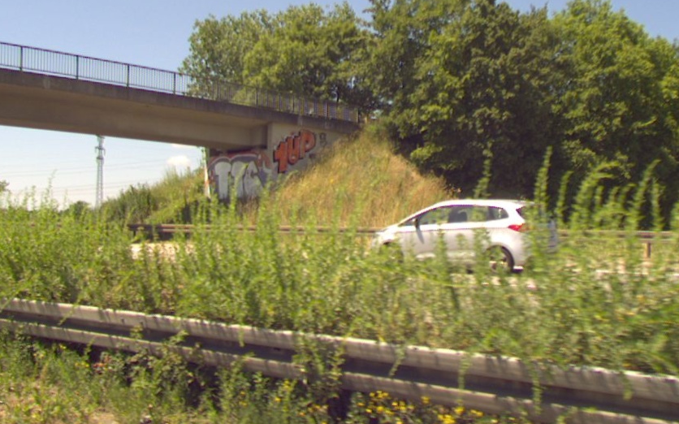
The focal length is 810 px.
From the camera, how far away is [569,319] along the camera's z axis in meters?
4.00

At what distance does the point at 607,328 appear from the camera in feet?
13.0

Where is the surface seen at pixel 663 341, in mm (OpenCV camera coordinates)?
(1405, 546, 3616)

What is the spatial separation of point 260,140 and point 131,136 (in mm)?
6951

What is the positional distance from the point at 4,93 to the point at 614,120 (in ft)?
95.8

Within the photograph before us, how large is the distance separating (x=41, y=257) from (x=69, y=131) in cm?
3042

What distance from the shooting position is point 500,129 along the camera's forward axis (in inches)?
1502

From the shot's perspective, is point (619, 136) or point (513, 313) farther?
point (619, 136)

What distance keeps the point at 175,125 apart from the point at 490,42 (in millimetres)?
15527

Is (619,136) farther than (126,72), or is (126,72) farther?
(619,136)

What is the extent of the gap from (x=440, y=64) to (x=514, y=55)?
357cm

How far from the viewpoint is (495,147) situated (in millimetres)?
38253

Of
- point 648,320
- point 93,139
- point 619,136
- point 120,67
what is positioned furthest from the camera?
point 619,136

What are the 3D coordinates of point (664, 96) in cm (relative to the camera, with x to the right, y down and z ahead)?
(1696, -588, 4336)

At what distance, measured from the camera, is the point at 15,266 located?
7.15 metres

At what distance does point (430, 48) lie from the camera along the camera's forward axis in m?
39.6

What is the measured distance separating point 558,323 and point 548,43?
140 feet

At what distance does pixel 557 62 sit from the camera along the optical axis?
43.0 metres

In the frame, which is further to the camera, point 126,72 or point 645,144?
point 645,144

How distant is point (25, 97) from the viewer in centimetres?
3249

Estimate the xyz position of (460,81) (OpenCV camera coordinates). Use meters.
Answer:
(5.66, -6.03, 38.74)

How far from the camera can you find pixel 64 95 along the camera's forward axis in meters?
32.5

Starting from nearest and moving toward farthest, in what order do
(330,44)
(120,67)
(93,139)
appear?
(120,67), (93,139), (330,44)
